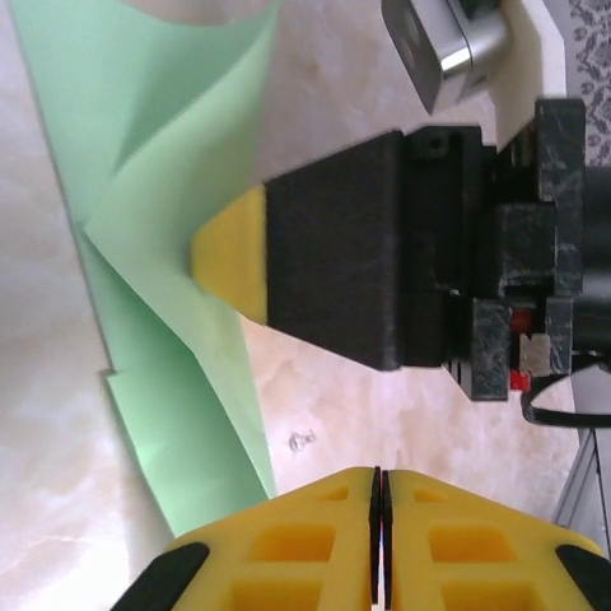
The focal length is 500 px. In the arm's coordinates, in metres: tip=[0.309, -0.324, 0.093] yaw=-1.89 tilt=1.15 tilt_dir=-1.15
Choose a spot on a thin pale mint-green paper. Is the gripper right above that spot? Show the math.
Thin pale mint-green paper: at (150, 102)
Where the gripper would land: (134, 467)
Gap right in the image ≈ -0.008 m (measured parallel to the ground, though from here the point appears right of the landing spot)
Gap up in the image ≈ 0.105 m
Image right, in the arm's axes = (cos(yaw), sin(yaw)) = (cos(-1.89), sin(-1.89)) = (-0.314, -0.949)
Image up, in the arm's axes = (-sin(yaw), cos(yaw)) = (0.949, -0.314)
Move = gap right · image right + gap up · image up = -0.008 · (-0.314, -0.949) + 0.105 · (0.949, -0.314) = (0.102, -0.025) m
Goal = tip + move = (0.309, -0.324) + (0.102, -0.025) = (0.411, -0.349) m
Distance to move = √(0.102² + (-0.025)²) = 0.105 m
Lined up (within 0.02 m)? 0.105 ≥ 0.02, so no
